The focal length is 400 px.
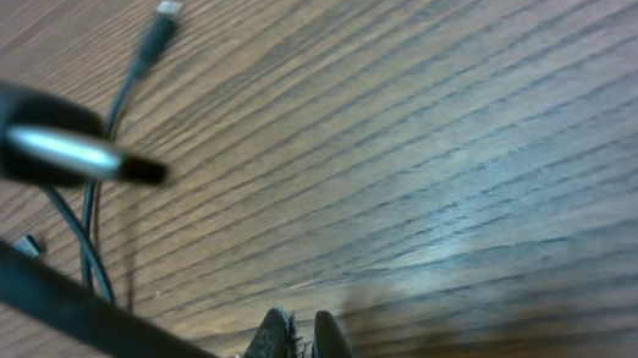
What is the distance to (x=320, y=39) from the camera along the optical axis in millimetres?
167

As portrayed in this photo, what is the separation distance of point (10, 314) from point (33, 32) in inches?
7.21

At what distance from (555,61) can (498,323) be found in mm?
84

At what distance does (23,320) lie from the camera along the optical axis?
0.20 metres

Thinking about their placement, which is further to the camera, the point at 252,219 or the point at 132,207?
the point at 132,207

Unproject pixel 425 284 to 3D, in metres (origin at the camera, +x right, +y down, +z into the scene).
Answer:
(0.034, 0.034, 0.127)

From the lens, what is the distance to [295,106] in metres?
0.16

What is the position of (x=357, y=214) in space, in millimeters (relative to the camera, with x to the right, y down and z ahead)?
(14, 13, 142)

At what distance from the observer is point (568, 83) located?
12.6 centimetres

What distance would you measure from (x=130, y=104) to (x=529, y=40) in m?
0.18

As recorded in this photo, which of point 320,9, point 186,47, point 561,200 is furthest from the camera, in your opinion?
point 186,47

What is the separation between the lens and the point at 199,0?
20.3 centimetres

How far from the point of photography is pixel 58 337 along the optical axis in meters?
0.18

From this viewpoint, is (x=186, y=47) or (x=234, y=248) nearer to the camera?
(x=234, y=248)

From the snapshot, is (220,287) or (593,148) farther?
(220,287)

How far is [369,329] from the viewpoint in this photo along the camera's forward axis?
0.13 meters

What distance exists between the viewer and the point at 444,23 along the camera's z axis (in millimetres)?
147

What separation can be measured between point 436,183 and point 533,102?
4.0cm

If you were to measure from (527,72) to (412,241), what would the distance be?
0.07m

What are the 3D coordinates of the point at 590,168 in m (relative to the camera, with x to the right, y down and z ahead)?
(0.080, -0.003, 0.118)

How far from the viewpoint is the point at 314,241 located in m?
0.15

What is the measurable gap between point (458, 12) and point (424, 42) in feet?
0.05

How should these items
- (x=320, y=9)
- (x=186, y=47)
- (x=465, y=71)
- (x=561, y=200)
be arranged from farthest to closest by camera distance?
(x=186, y=47)
(x=320, y=9)
(x=465, y=71)
(x=561, y=200)
